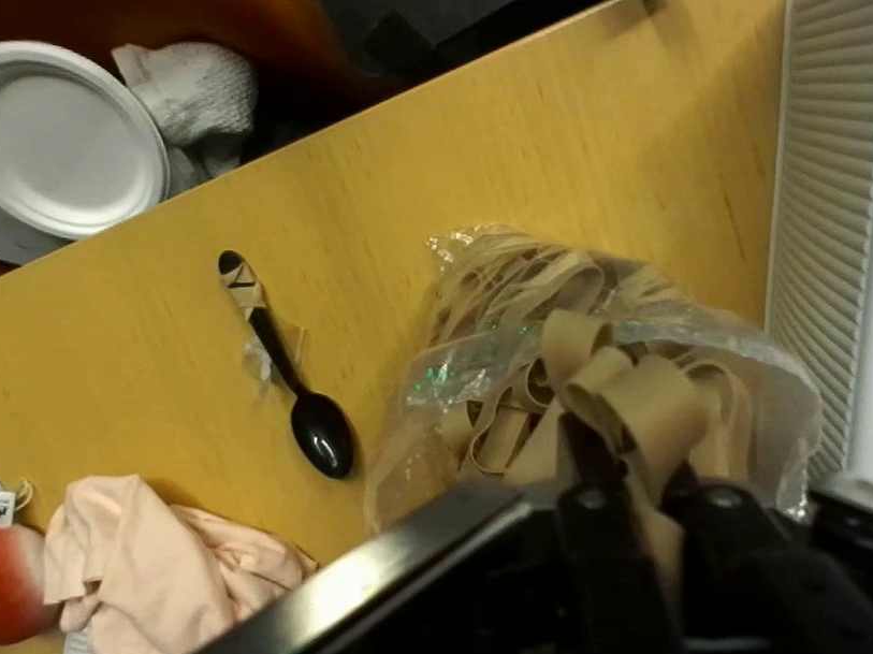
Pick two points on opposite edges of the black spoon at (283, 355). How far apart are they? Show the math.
Physical span ≈ 15.5 cm
Edge pixels: (232, 251), (344, 476)
Apparent span = √((344 − 232)² + (476 − 251)²) = 251 px
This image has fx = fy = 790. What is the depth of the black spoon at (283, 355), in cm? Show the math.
Distance from the camera = focal length × physical span / apparent span = 790 × 15.5 / 251 = 48.8 cm
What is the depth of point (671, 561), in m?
0.107
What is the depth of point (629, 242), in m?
0.428
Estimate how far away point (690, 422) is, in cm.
14.7
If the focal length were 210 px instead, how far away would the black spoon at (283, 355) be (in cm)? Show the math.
Distance from the camera = focal length × physical span / apparent span = 210 × 15.5 / 251 = 13.0 cm
